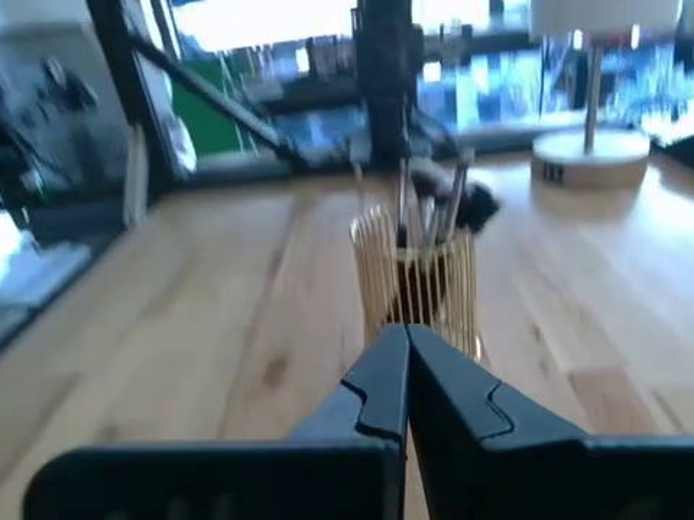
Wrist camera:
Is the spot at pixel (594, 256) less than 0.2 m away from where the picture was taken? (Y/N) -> N
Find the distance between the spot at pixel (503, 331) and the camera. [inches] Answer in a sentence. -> The distance from the camera to the spot at pixel (503, 331) is 13.7 in.
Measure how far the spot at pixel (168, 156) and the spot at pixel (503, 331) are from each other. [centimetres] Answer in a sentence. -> The segment joining the spot at pixel (168, 156) and the spot at pixel (503, 331) has a length of 56.5 cm.
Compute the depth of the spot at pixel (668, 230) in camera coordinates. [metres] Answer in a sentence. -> In this image, the depth of the spot at pixel (668, 230) is roughly 0.444 m.
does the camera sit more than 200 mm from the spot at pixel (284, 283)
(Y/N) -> Y
